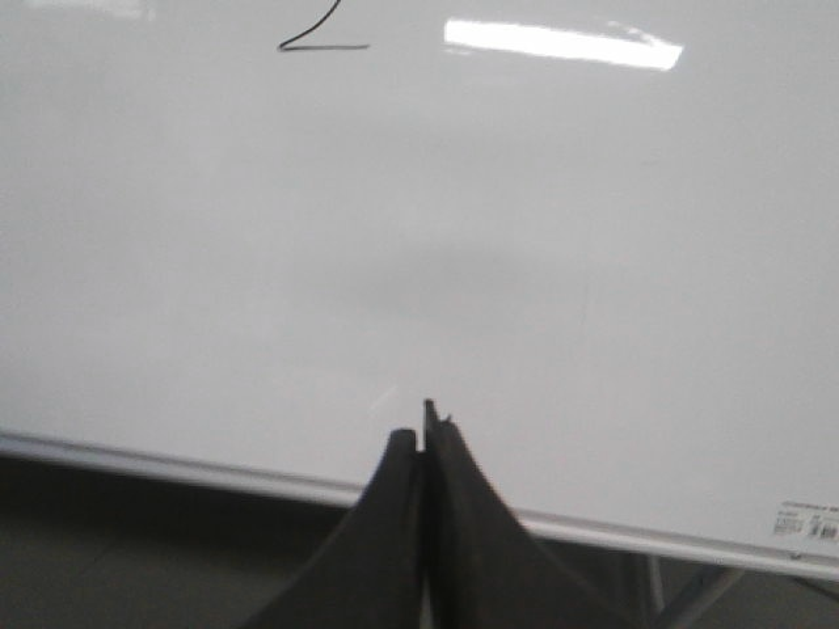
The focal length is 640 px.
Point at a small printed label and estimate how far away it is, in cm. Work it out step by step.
Location: (805, 520)
Edge pixels: (805, 537), (809, 503)
Size in the image = sqrt((809 - 805)^2 + (537 - 503)^2) = 34 px
Actual size ≈ 2.5 cm
Distance = focal length * actual size / size in the image = 640 * 2.5 / 34 = 47.1 cm
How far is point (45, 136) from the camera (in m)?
0.42
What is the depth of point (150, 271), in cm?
43.6
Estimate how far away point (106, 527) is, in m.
1.06
